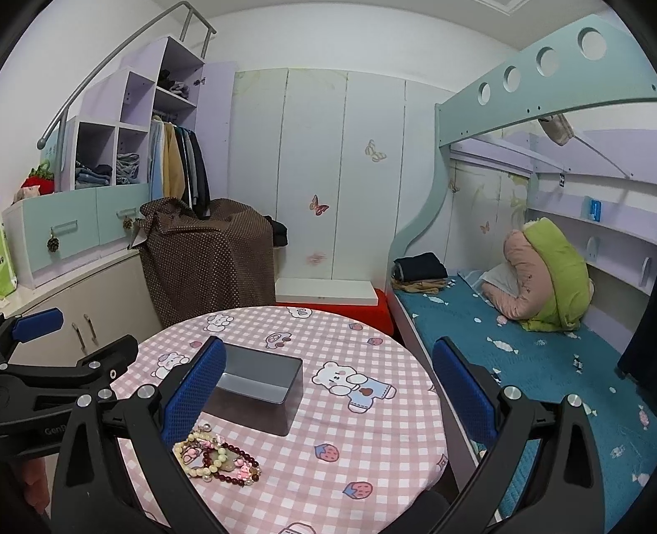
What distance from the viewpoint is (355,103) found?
1412mm

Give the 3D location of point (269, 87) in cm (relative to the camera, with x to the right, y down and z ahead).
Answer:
(-38.9, -119.4, 137.1)

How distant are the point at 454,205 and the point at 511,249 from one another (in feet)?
1.702

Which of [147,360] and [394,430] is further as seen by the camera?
[147,360]

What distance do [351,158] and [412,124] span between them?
1.606 feet

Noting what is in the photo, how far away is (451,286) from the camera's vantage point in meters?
1.540

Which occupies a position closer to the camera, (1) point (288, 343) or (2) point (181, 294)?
(1) point (288, 343)

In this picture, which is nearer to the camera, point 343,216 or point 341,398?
point 341,398

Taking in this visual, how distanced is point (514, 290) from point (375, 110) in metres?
1.383

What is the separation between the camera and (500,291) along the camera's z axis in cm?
124.1

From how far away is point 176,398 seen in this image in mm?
65

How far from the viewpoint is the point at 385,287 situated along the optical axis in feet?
5.730

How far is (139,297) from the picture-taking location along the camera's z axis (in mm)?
912

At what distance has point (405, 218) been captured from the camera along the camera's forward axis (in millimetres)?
1626

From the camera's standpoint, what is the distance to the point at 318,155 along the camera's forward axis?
1.519m

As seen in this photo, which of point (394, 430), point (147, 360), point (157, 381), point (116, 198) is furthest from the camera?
point (116, 198)

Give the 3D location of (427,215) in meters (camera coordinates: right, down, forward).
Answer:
(0.654, -0.344, 1.592)

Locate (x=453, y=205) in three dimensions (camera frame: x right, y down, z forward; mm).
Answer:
(864, -425, 1581)

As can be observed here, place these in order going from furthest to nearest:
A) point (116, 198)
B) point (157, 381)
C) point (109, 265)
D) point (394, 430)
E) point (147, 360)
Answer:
point (116, 198) → point (109, 265) → point (147, 360) → point (157, 381) → point (394, 430)

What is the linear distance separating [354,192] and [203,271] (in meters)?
1.057

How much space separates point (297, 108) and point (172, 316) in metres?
1.420

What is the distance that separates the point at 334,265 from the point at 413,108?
47.95 inches

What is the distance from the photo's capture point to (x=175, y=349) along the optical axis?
1.380 ft
